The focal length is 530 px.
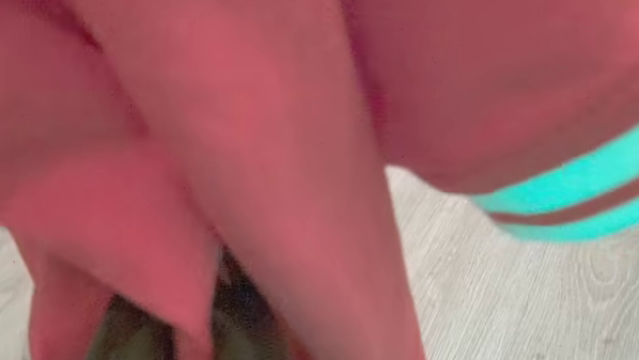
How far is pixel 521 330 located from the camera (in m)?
0.756

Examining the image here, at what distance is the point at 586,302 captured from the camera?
2.612 ft

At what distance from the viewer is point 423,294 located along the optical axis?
2.600 ft

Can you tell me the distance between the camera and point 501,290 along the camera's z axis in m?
0.807

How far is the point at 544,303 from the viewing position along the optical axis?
792mm

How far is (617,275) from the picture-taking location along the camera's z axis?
836mm

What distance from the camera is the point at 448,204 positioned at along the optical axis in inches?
36.95

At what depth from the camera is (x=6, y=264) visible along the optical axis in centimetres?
80.4

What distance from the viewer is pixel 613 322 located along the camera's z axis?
0.773m
